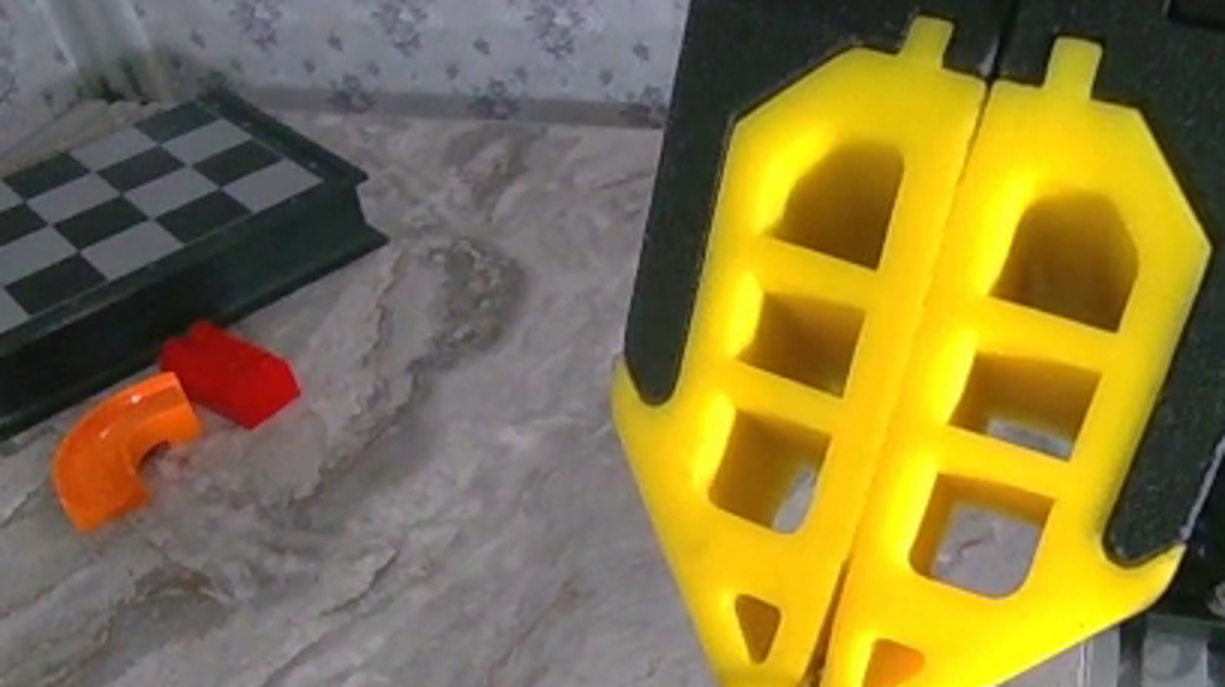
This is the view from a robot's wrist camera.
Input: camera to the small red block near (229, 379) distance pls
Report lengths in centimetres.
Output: Approximately 54.2 cm.
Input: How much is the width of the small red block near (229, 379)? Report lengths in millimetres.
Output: Approximately 35 mm.
